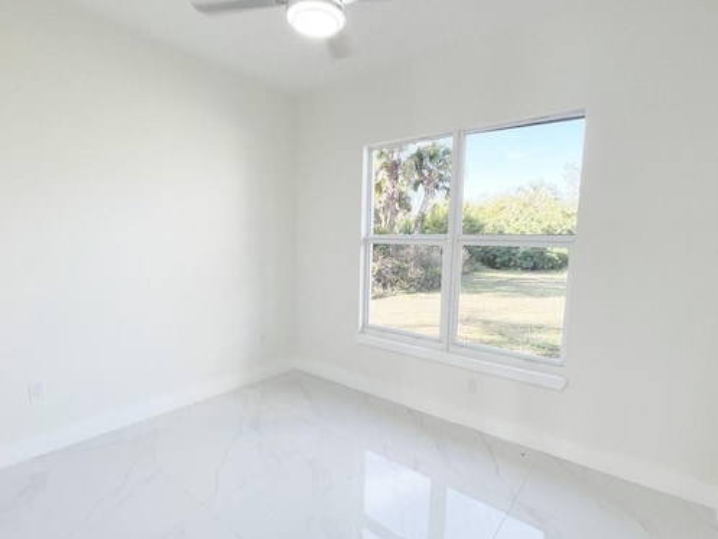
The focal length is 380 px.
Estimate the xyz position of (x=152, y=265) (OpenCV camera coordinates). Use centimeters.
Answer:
(-151, -3, 274)

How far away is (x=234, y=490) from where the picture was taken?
6.42 ft

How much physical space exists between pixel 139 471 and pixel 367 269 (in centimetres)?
215

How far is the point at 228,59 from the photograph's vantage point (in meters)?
2.92

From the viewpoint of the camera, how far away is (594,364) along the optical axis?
87.5 inches

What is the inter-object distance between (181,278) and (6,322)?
103 centimetres

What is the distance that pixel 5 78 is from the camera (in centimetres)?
207

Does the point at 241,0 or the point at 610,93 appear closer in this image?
the point at 241,0

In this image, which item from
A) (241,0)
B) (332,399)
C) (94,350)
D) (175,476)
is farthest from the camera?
(332,399)

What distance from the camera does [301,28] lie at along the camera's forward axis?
1504 millimetres

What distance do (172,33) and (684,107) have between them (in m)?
3.08

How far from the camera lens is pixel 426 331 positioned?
307 cm

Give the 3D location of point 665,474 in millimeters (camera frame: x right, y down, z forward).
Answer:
(1650, 1109, 2012)

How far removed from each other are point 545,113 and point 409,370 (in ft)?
6.66

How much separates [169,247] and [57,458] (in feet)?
4.83

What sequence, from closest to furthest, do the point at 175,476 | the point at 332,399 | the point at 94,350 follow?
the point at 175,476, the point at 94,350, the point at 332,399

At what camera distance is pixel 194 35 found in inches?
102

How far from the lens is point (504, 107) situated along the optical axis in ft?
8.16

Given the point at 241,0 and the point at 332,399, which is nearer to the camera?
the point at 241,0

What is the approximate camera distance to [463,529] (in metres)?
1.72

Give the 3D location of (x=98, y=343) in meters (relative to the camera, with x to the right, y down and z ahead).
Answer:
(-1.73, 0.49, 2.50)

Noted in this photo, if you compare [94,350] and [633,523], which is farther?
[94,350]

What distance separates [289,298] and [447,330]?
1635 millimetres
